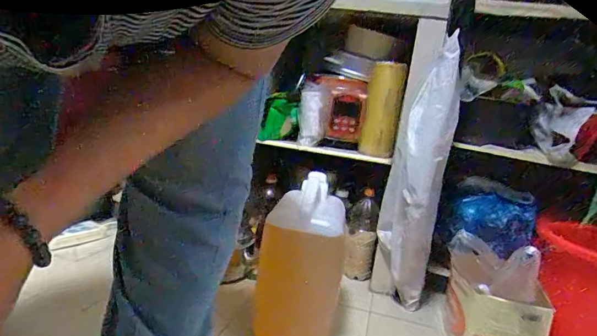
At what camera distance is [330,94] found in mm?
1185

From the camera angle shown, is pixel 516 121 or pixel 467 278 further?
pixel 516 121

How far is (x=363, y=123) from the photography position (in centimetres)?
118.6

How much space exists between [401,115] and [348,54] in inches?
9.82

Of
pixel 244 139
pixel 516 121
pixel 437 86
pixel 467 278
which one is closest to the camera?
pixel 244 139

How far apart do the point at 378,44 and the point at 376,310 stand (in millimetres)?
748

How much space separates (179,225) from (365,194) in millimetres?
834

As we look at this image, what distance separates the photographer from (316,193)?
898mm

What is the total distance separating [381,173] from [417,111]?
221 mm

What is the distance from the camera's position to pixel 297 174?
3.888ft

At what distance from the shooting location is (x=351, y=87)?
46.95 inches

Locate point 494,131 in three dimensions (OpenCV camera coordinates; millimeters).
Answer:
(536, -100, 1105)

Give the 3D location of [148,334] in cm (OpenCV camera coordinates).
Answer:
(-16.3, 18.0, 44.0)

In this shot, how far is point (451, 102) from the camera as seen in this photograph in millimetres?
929

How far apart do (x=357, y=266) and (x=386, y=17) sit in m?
0.72

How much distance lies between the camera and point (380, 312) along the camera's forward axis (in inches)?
44.17

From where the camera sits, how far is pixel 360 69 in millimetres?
1172

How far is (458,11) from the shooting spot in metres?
1.02

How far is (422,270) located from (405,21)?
26.76 inches

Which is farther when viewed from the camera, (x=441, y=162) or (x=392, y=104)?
(x=392, y=104)

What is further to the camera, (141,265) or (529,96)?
(529,96)

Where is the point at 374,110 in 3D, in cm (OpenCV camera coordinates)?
(22.1, -16.5, 117.3)

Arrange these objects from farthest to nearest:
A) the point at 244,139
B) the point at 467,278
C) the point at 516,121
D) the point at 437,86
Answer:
the point at 516,121, the point at 437,86, the point at 467,278, the point at 244,139
